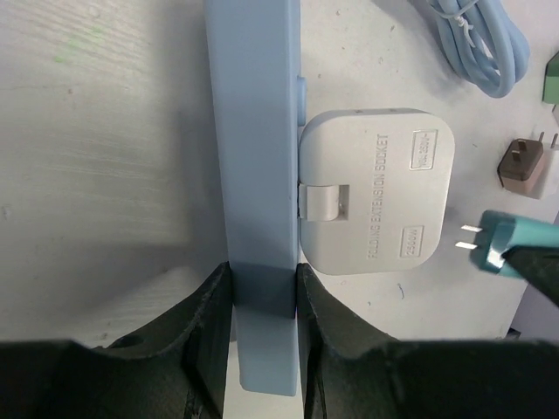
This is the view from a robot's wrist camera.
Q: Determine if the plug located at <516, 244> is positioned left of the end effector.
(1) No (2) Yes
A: 1
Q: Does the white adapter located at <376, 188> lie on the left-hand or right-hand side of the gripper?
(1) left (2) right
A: 2
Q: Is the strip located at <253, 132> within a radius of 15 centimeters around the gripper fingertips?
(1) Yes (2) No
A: 1
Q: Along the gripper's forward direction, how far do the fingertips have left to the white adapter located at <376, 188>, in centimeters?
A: 0.6 centimeters
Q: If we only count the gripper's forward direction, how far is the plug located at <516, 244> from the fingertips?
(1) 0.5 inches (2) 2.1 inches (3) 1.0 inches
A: 2
